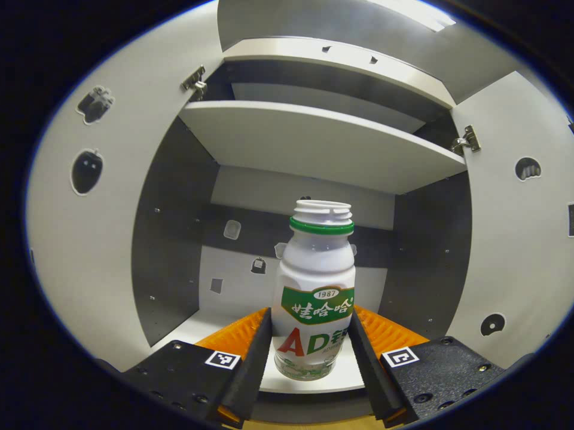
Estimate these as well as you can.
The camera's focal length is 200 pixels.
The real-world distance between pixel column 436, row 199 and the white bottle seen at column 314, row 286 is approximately 36.4 centimetres.
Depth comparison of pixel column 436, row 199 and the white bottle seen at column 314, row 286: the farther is pixel column 436, row 199.
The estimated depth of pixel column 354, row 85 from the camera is 27.3 centimetres.
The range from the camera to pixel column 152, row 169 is 20.6 centimetres.
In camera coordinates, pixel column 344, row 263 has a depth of 10.0 centimetres.
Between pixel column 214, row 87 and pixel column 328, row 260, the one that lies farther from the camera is pixel column 214, row 87.
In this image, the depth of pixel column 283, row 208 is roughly 46.9 centimetres.
